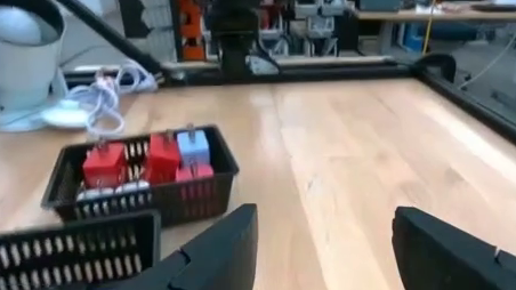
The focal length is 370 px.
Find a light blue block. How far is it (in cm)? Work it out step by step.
Position in the image: (193, 146)
Edges: (178, 147), (208, 147)
Span in pixels = 208 - 178 = 30 px
Actual span ≈ 2.7 cm
Depth = focal length · actual span / span in pixels = 370 · 2.7 / 30 = 33.3 cm
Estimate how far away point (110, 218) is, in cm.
25.8
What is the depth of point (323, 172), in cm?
42.1
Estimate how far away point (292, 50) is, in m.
2.417
